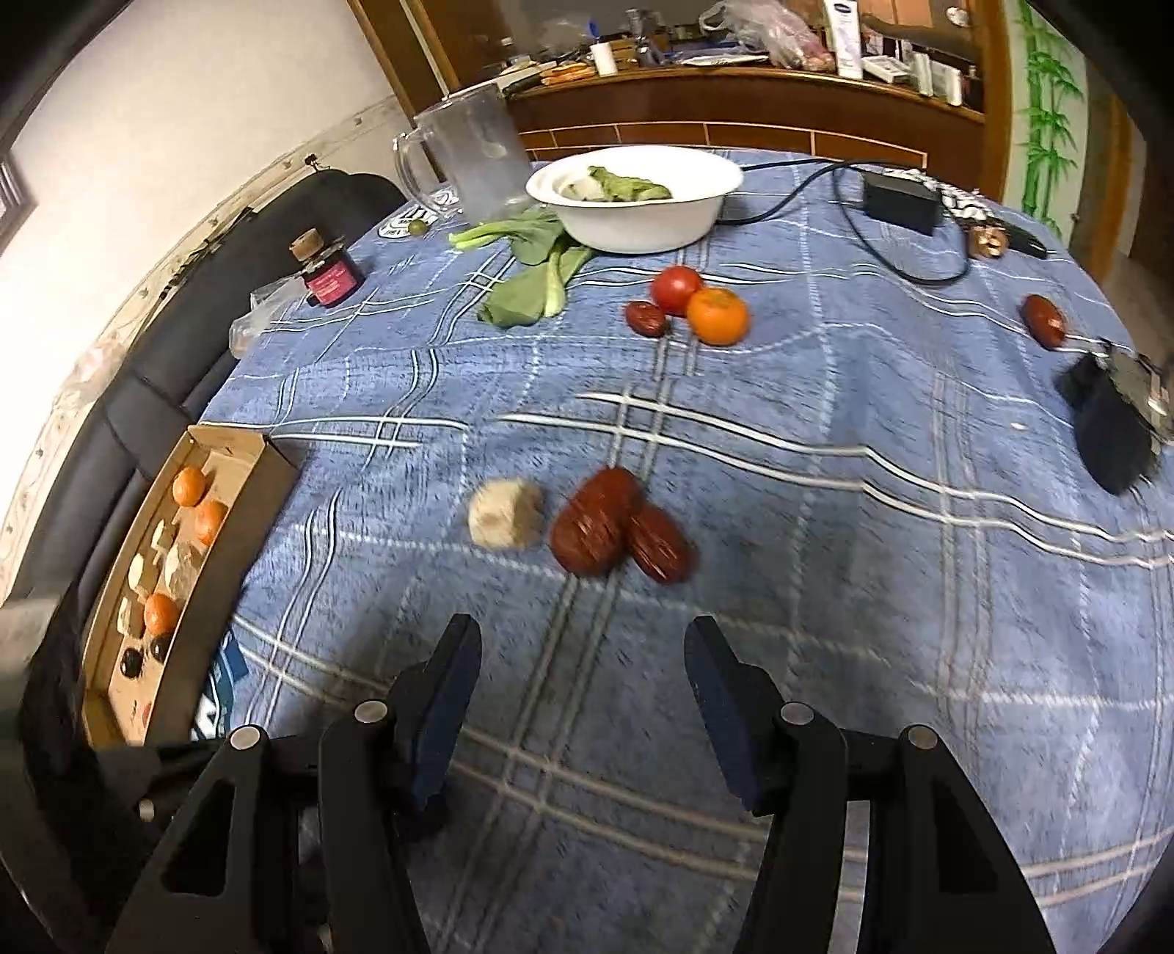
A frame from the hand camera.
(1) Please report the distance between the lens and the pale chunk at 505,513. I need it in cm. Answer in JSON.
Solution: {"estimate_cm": 16.6}
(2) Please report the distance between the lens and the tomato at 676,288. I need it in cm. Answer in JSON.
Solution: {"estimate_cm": 21.9}
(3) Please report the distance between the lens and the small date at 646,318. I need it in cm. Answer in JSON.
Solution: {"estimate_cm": 22.5}
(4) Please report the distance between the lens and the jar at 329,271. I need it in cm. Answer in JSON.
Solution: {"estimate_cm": 37.1}
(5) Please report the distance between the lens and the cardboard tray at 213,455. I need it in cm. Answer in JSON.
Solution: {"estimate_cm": 32.3}
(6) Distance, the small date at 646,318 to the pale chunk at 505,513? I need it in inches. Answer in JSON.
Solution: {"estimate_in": 5.3}
